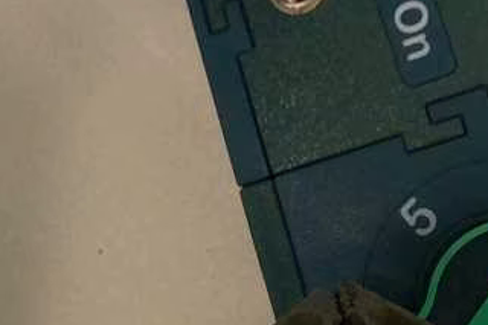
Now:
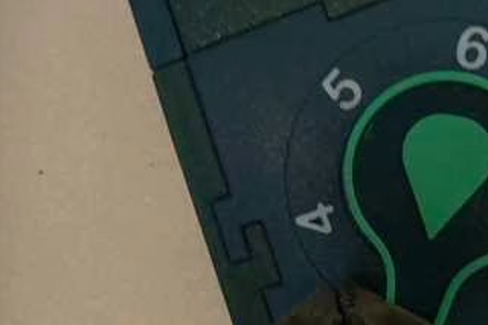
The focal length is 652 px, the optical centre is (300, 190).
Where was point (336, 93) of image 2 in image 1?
[412, 220]
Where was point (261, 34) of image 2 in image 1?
[344, 161]
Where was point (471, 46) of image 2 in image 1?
out of view
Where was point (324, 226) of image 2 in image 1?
out of view
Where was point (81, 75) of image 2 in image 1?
[145, 162]
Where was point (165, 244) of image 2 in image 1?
out of view
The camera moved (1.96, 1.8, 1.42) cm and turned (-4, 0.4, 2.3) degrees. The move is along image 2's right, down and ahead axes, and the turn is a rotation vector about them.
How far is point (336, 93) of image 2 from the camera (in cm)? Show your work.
Match in image 1: (412, 220)
Lens distortion: small
With the camera's turn undone = (412, 220) rotated by (4, -0.4, -2.3) degrees = (407, 170)
Parallax in y = 170 - 93 = 77 px
Pixels from centre = 170 - 190 = -20 px
Depth = (focal length * move down - pixels from centre * move ahead) / parallax = (652 * 1.8 - (-20) * 1.42) / 77 = (1173.6 - (-28.4)) / 77 = 1202 / 77 = 15.6 cm
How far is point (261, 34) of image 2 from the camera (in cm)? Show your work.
Match in image 1: (344, 161)
Lens distortion: small
With the camera's turn undone = (344, 161) rotated by (4, -0.4, -2.3) degrees = (338, 114)
Parallax in y = 114 - 34 = 80 px
Pixels from centre = 114 - 190 = -76 px
Depth = (focal length * move down - pixels from centre * move ahead) / parallax = (652 * 1.8 - (-76) * 1.42) / 80 = (1173.6 - (-107.92)) / 80 = 1281.52 / 80 = 16.0 cm
